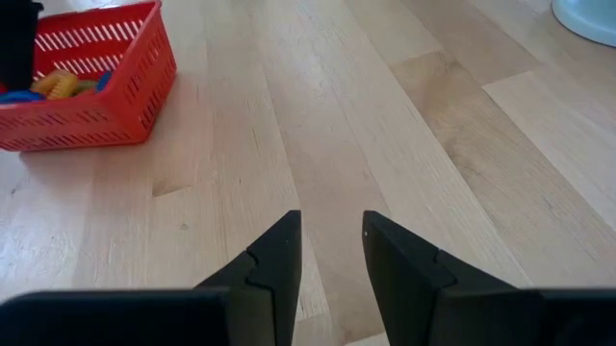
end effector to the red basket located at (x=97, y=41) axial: 7 in
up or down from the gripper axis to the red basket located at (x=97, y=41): up
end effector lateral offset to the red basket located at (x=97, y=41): left: 7 in
